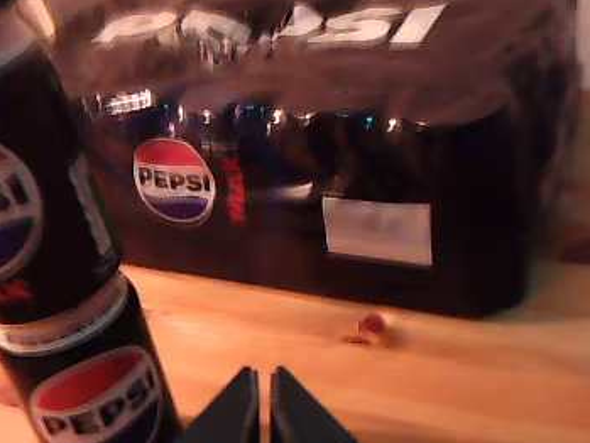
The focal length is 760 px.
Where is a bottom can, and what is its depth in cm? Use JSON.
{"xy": [92, 386], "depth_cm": 32.0}
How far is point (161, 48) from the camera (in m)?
0.53
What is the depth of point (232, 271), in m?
0.48
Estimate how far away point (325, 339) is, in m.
0.43
